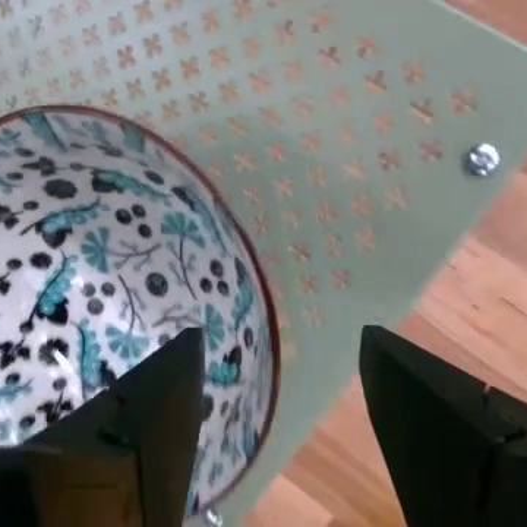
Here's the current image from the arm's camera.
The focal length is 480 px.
The side of the gripper that the patterned bowl @ (85, 253) is on is the left.
To be level with the patterned bowl @ (85, 253), the gripper must still advance 6.8 cm.
